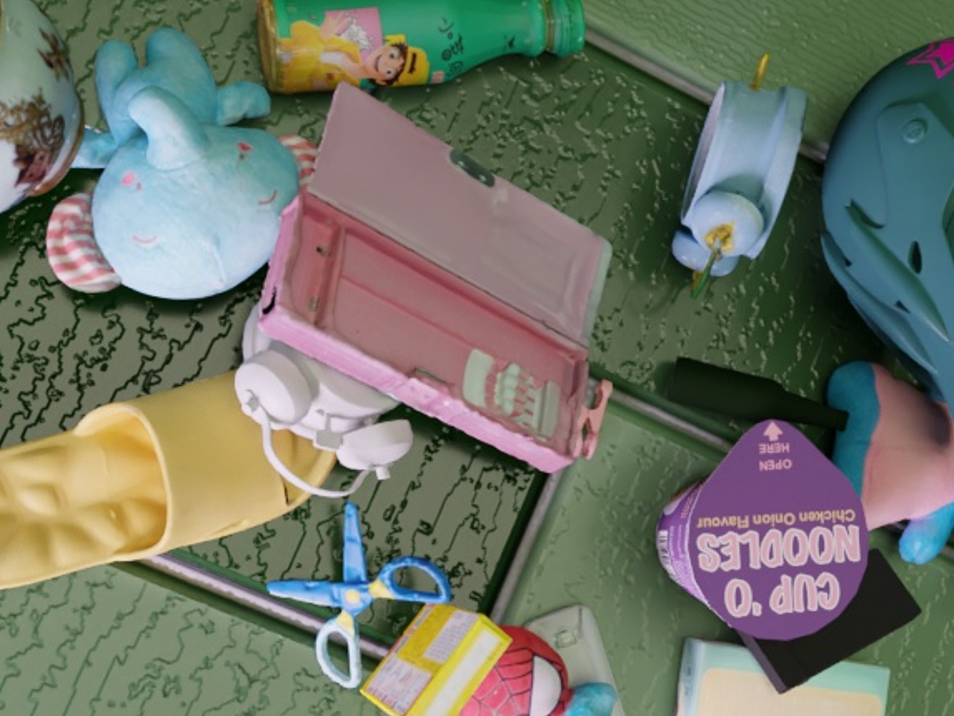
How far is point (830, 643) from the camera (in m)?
1.044
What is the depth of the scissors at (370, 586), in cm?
96.6
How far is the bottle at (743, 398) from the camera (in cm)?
104.5
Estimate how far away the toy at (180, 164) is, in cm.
93.5
